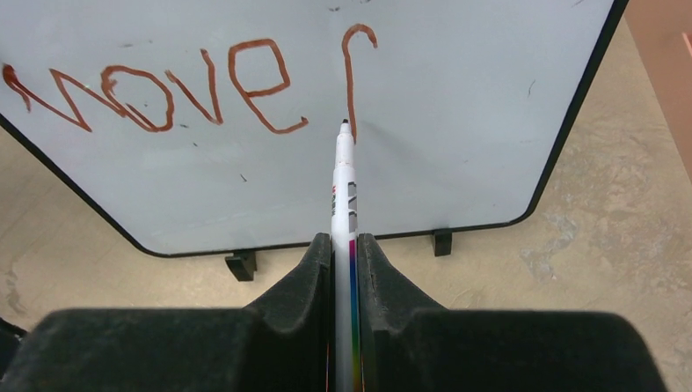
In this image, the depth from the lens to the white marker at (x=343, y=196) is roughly 15.2 centimeters.
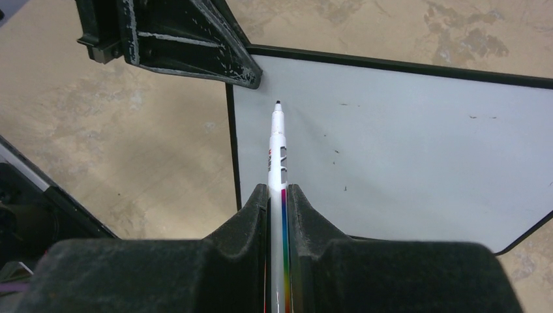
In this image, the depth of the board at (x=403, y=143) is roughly 22.1 centimeters.
